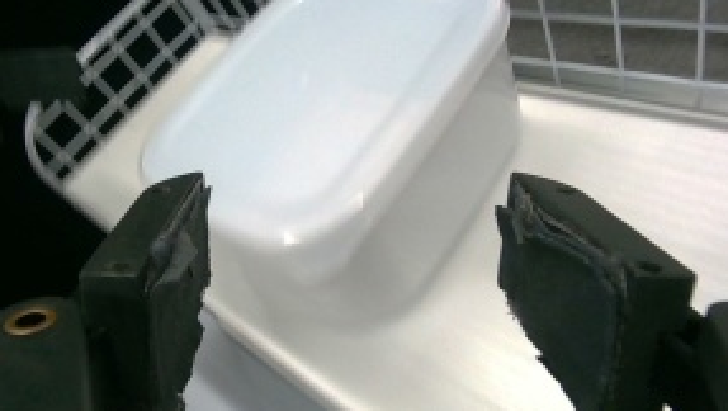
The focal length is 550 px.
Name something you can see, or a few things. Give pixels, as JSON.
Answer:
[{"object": "container", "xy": [343, 120]}, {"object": "board", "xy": [688, 183]}]

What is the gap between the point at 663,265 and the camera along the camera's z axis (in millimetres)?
78

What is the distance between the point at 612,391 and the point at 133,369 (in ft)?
0.219

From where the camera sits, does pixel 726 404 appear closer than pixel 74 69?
Yes

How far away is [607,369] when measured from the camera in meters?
0.082

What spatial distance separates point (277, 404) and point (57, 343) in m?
0.390

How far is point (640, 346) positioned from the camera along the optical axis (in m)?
0.079

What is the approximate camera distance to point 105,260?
7.3 cm

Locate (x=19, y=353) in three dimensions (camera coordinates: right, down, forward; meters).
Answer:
(-0.040, 0.017, 0.061)

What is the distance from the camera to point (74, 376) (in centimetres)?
5.9

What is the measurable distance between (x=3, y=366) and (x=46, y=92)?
213mm

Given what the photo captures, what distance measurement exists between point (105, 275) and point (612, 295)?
6.8cm

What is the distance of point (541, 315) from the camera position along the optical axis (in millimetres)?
99

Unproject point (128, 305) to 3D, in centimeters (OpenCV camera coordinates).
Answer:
(-3.1, 1.3, 7.0)

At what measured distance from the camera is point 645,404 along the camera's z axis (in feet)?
0.272

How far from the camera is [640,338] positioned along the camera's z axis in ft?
0.259
